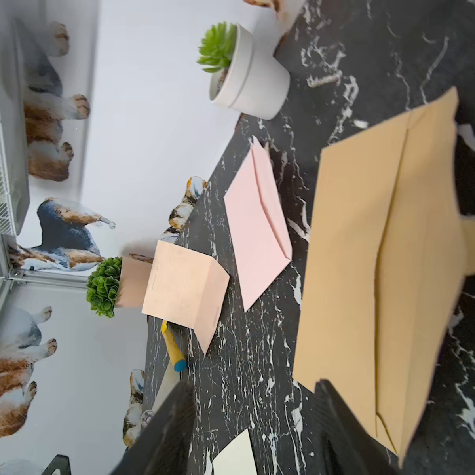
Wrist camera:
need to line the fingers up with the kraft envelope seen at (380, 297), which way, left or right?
right
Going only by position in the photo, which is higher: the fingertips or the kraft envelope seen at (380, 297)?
the kraft envelope seen at (380, 297)
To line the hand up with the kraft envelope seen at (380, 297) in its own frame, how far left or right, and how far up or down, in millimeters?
91mm to the right, 35mm down
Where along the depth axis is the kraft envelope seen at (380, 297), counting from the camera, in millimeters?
195mm
